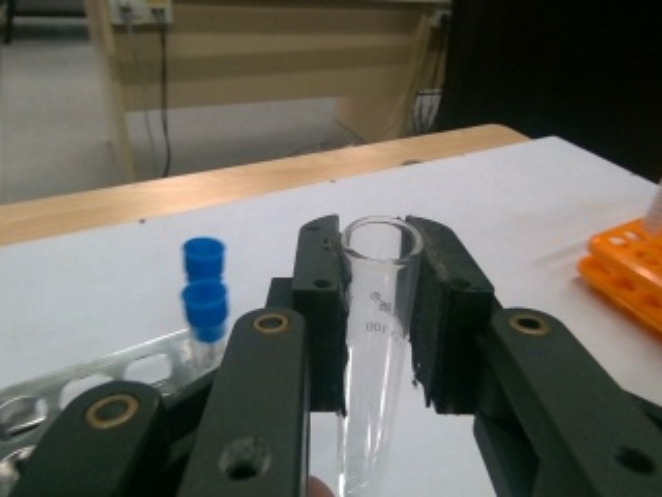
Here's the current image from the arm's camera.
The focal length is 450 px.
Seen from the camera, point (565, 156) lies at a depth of 618 mm.
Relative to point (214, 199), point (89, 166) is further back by 1338 mm.
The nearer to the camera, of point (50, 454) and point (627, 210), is point (50, 454).
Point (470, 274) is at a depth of 84 mm.
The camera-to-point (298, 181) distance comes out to 521 mm.
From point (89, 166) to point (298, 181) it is 1617 mm.
